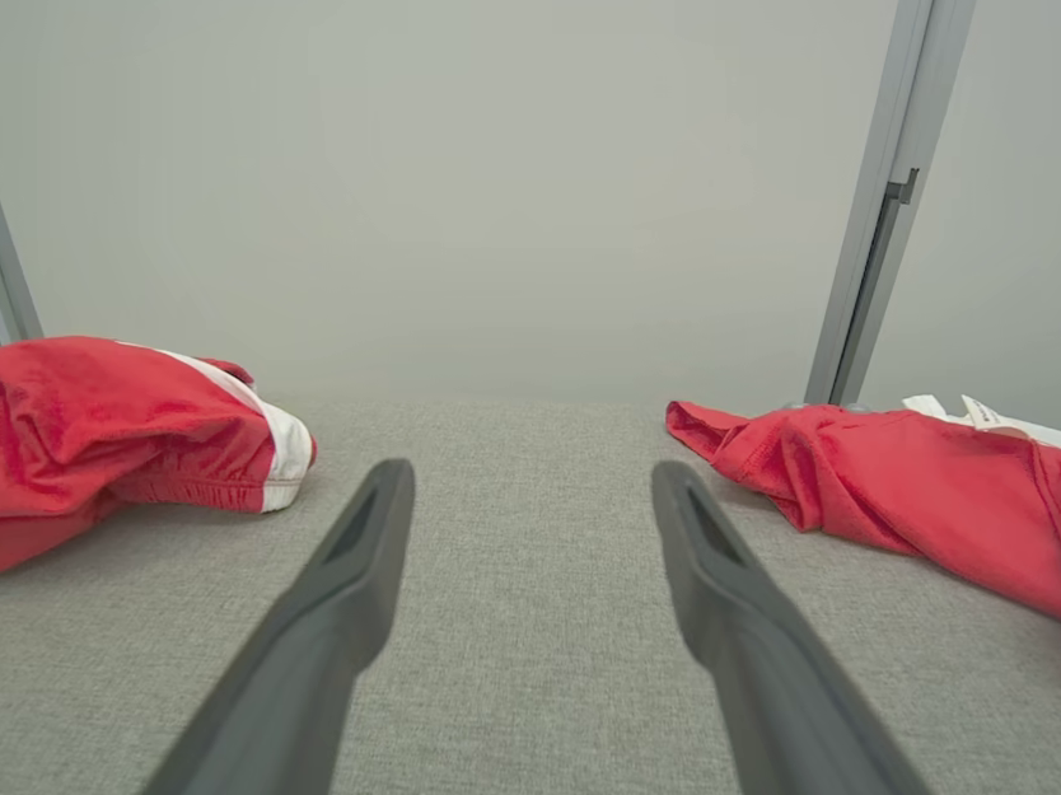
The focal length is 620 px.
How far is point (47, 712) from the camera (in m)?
0.21
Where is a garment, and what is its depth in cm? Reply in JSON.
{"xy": [97, 424], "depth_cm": 25.5}
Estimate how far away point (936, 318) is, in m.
0.67
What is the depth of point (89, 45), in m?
0.61
